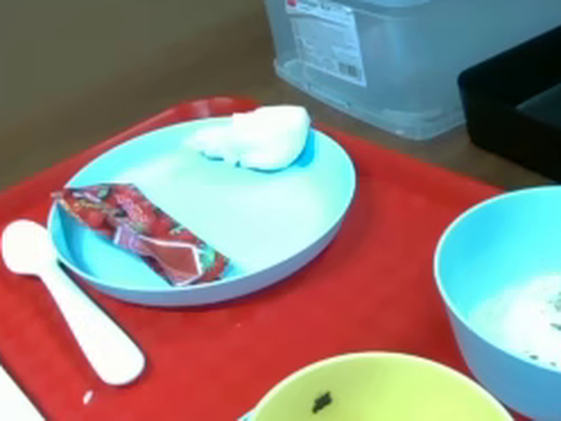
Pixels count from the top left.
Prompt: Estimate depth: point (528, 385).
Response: Point (528, 385) sits about 27.7 centimeters away.

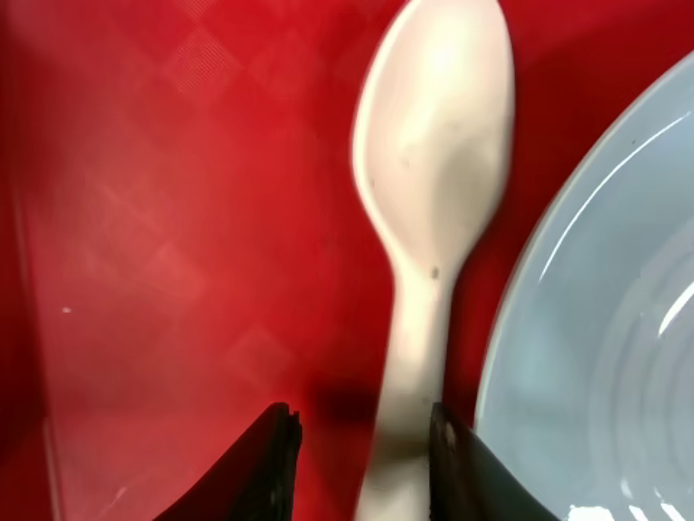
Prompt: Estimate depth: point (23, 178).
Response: Point (23, 178) sits about 9.6 centimeters away.

